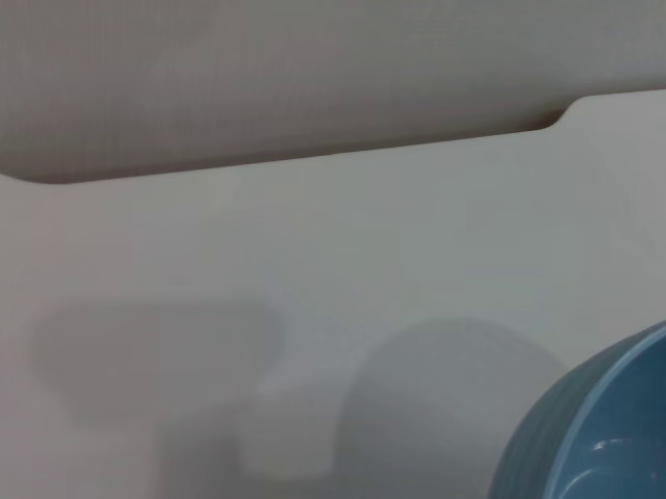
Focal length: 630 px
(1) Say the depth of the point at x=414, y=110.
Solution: 0.416 meters
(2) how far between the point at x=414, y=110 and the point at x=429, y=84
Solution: 0.022 meters
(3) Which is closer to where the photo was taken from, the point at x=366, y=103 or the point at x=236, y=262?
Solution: the point at x=236, y=262
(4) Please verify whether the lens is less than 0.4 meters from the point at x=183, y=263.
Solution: yep
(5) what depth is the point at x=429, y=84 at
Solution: 0.398 meters
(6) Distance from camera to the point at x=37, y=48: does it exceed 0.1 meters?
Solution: yep
